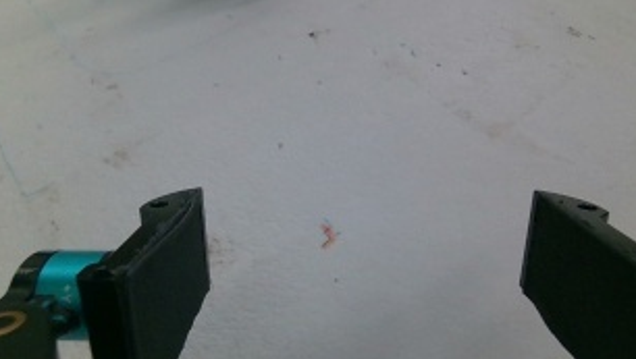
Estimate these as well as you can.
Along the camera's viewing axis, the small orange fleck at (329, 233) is 7.1 in out.
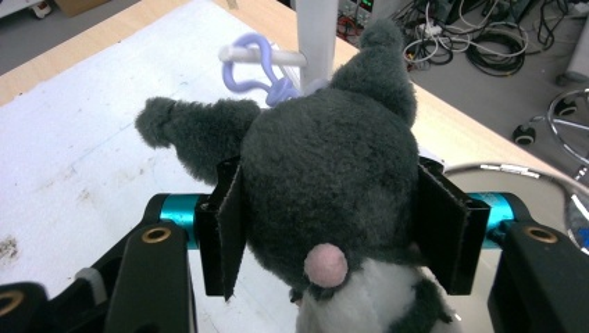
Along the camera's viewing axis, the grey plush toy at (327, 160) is 3.1 in out.
